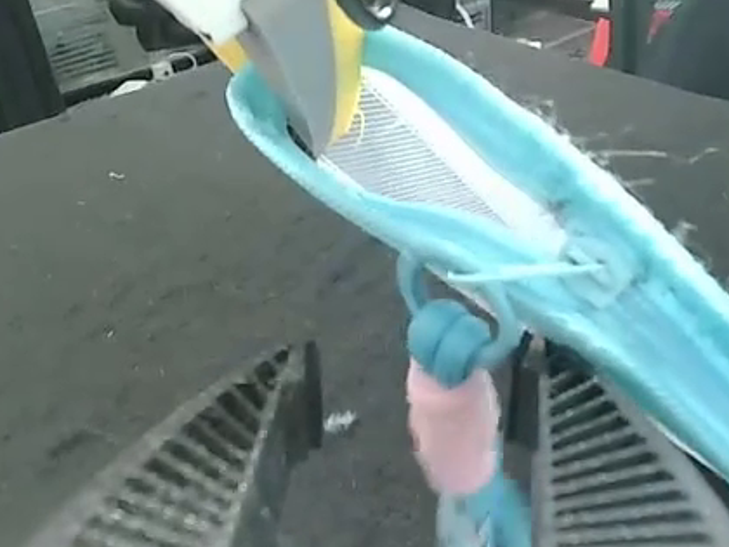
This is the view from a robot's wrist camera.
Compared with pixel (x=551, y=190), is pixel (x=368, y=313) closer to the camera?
no
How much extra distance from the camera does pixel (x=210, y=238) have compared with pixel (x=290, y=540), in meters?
0.149 m
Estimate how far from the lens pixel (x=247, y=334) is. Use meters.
0.366 m
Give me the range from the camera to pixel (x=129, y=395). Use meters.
0.346 m
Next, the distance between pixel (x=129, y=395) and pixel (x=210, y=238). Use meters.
0.112 m
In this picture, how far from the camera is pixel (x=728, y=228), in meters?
0.381 m
